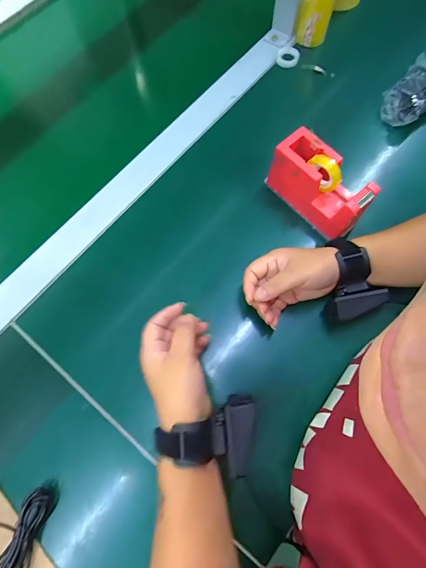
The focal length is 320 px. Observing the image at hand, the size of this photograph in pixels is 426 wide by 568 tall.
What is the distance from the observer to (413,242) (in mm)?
359

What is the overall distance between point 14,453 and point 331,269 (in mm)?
409

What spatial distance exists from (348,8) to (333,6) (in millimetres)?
40

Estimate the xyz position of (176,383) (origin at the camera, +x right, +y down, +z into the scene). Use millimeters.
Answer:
(-32, 87, 282)

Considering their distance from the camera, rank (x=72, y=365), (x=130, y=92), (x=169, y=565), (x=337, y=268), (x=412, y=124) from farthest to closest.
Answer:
(x=130, y=92) → (x=72, y=365) → (x=412, y=124) → (x=337, y=268) → (x=169, y=565)

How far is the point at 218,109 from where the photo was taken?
50.5cm

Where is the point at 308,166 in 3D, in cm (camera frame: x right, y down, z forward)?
(11.2, -14.0, 38.1)

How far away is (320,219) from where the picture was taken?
0.41 metres

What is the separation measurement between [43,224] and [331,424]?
101.3 centimetres

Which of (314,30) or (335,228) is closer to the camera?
(335,228)

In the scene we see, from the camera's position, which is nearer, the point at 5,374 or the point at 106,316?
the point at 5,374

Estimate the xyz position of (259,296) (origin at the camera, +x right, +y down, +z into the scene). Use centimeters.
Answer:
(5.2, 1.4, 35.9)

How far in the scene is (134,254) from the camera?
1.767ft

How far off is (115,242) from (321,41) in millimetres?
460

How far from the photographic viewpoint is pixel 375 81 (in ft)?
2.17

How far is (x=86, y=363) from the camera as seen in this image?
1.781ft

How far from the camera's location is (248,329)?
43.0 cm

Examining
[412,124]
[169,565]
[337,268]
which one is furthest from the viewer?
[412,124]

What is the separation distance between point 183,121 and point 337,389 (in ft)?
1.43

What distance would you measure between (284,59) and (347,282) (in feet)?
1.29

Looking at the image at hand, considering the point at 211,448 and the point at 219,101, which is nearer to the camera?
the point at 211,448

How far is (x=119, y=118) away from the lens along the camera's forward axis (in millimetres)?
826

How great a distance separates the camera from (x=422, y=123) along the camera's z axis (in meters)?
0.46
